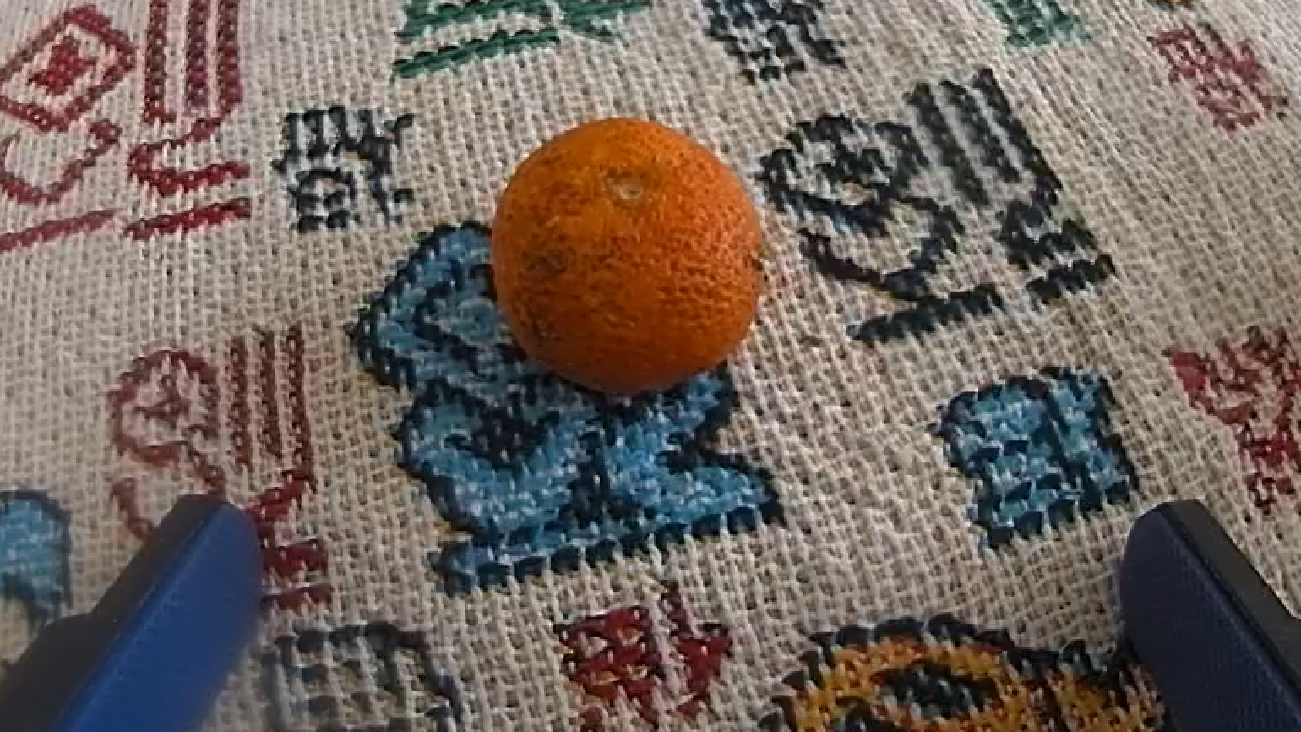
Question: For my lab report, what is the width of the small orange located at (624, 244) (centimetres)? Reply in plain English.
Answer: The span of the small orange located at (624, 244) from edge to edge is 2.9 cm.

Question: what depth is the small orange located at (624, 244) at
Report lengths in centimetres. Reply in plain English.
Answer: The small orange located at (624, 244) has a depth from the camera of 11.0 cm.

